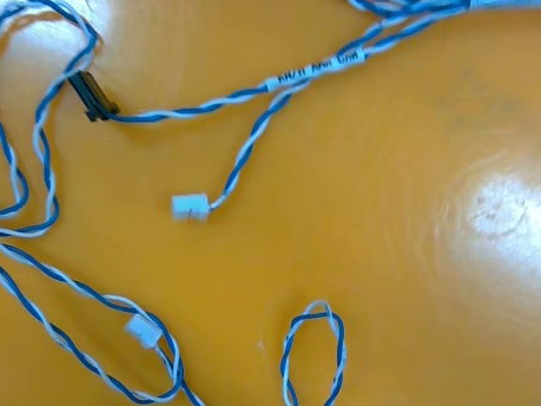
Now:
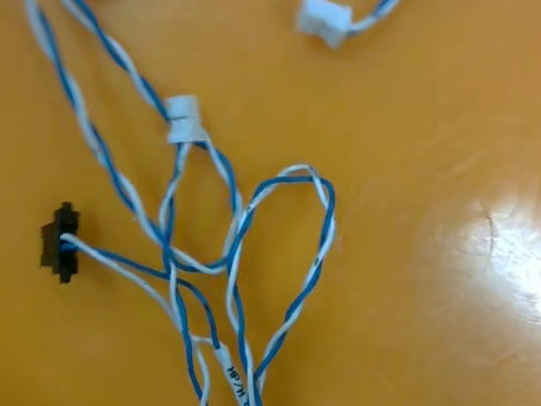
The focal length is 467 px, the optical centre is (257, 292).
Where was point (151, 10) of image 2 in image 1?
[74, 234]
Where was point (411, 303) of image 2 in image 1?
[332, 373]
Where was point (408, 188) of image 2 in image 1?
[296, 294]
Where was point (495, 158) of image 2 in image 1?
[351, 255]
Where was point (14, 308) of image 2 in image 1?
out of view
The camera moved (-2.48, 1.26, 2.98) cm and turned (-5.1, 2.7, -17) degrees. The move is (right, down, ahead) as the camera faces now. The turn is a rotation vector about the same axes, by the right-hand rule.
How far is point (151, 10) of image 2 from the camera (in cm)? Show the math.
Same point in image 1: (74, 234)
Lens distortion: small
With the camera's turn undone = (74, 234) rotated by (5.1, -2.7, 17) degrees = (77, 134)
Disparity in y = 134 - 10 = 124 px
Pixels from centre = 134 - 292 = -158 px
Depth = (focal length * move down - pixels from centre * move ahead) / disparity = (467 * 1.26 - (-158) * 2.98) / 124 = (588.42 - (-470.84)) / 124 = 1059.26 / 124 = 8.5 cm
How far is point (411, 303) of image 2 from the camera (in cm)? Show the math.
Same point in image 1: (332, 373)
Lens distortion: small
With the camera's turn undone = (332, 373) rotated by (5.1, -2.7, 17) degrees = (289, 346)
Disparity in x = 289 - 411 = -122 px
Pixels from centre = 289 - 257 = 32 px
Depth = (focal length * move right - pixels from centre * move ahead) / disparity = (467 * (-2.48) - 32 * 2.98) / (-122) = (-1158.16 - 95.36) / (-122) = -1253.52 / (-122) = 10.3 cm
